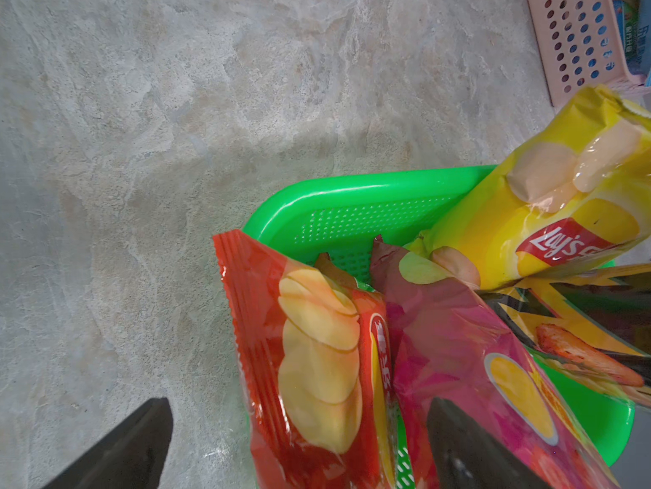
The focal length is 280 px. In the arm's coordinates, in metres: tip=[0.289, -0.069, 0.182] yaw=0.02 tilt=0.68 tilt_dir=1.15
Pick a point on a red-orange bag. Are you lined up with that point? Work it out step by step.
Red-orange bag: pixel (310, 328)
Going straight down, the gripper lands at: (299, 406)
Gap right in the image ≈ 0.004 m
Gap up in the image ≈ 0.024 m
Image right, in the arm's axes = (cos(yaw), sin(yaw)) = (cos(0.02), sin(0.02)) = (1.000, 0.020)
Image up, in the arm's axes = (-sin(yaw), cos(yaw)) = (-0.020, 1.000)
Move = gap right · image right + gap up · image up = 0.004 · (1.000, 0.020) + 0.024 · (-0.020, 1.000) = (0.004, 0.024) m
Goal = tip + move = (0.289, -0.069) + (0.004, 0.024) = (0.293, -0.045) m
Distance to move = √(0.004² + 0.024²) = 0.024 m
Lined up (within 0.02 m)? 0.024 ≥ 0.02, so no
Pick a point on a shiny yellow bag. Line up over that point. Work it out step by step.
Shiny yellow bag: pixel (611, 171)
Going straight down, the gripper lands at: (299, 406)
Gap right in the image ≈ 0.207 m
Gap up in the image ≈ 0.105 m
Image right, in the arm's axes = (cos(yaw), sin(yaw)) = (cos(0.02), sin(0.02)) = (1.000, 0.020)
Image up, in the arm's axes = (-sin(yaw), cos(yaw)) = (-0.020, 1.000)
Move = gap right · image right + gap up · image up = 0.207 · (1.000, 0.020) + 0.105 · (-0.020, 1.000) = (0.205, 0.109) m
Goal = tip + move = (0.289, -0.069) + (0.205, 0.109) = (0.494, 0.040) m
Distance to move = √(0.205² + 0.109²) = 0.232 m
Lined up before moving (within 0.02 m)? 0.232 ≥ 0.02, so no
